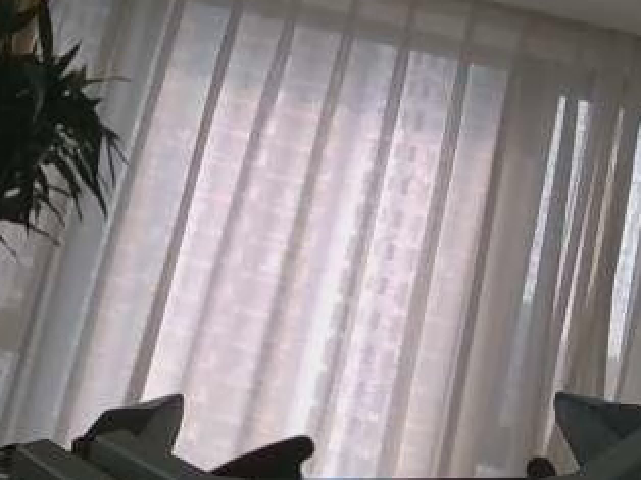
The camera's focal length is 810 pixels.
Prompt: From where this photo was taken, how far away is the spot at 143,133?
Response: 257.5 cm.

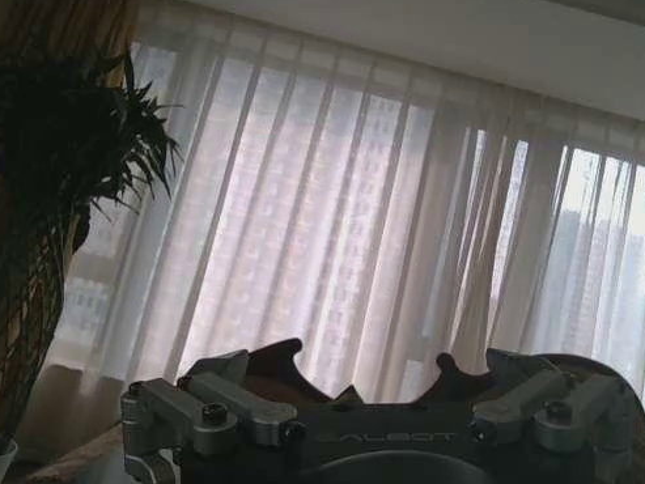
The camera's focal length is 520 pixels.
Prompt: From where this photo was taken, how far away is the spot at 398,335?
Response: 244.6 cm.

